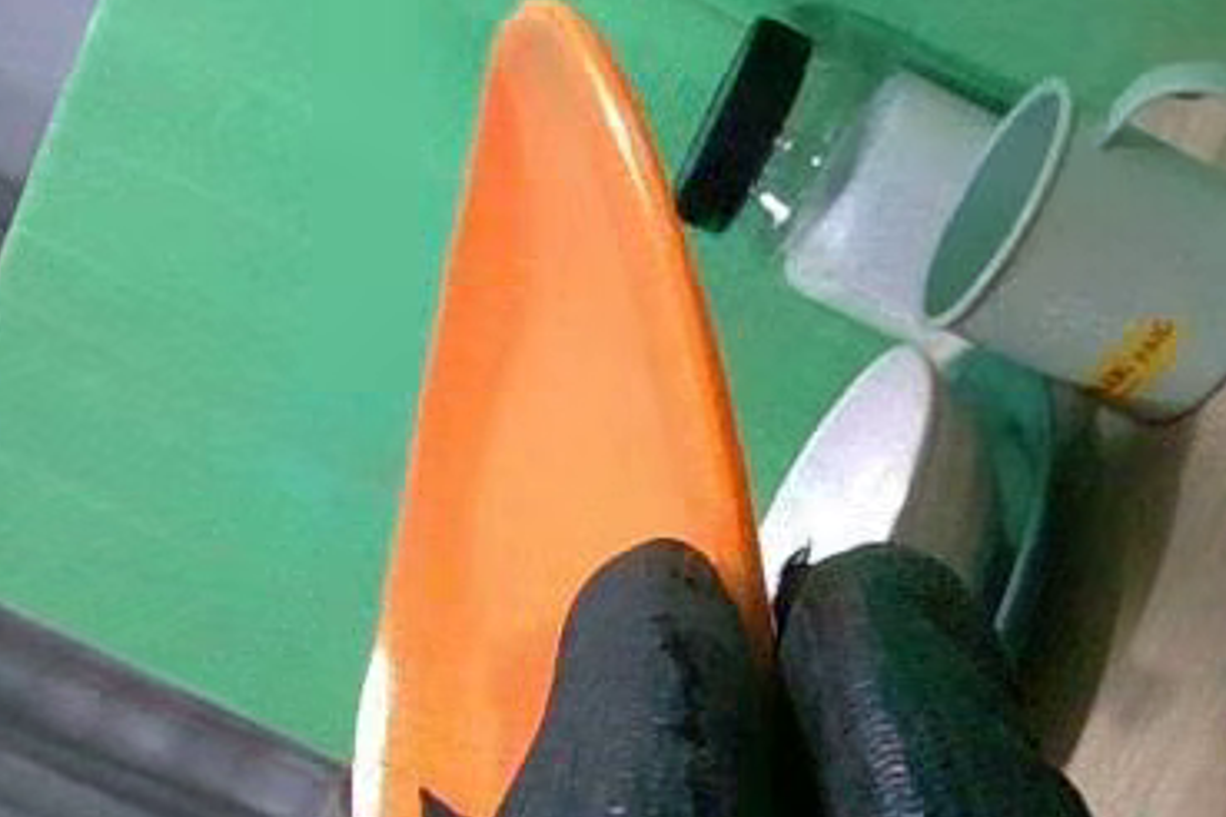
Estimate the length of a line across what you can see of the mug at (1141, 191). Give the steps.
Actual size ≈ 9.6 cm
Opposite edges: (1060, 378), (1197, 65)
Size in pixels = √((1197 − 1060)² + (378 − 65)²) = 342 px
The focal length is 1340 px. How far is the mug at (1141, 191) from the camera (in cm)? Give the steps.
Distance = focal length × actual size / size in pixels = 1340 × 9.6 / 342 = 37.6 cm
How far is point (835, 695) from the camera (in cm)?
7.5
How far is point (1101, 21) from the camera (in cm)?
45.0
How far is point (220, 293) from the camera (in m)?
0.696
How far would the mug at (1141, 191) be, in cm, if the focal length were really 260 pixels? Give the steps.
Distance = focal length × actual size / size in pixels = 260 × 9.6 / 342 = 7.3 cm
